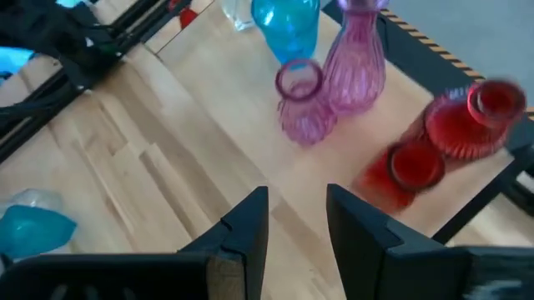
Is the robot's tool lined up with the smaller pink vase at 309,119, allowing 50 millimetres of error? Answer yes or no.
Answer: Yes
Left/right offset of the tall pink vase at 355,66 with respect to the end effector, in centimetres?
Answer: From here, 6.3 centimetres to the right.
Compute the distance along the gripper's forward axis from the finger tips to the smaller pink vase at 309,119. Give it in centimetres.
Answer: Roughly 15.3 centimetres ahead of the tips.
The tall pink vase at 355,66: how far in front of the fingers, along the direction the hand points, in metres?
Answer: Estimated 0.157 metres.
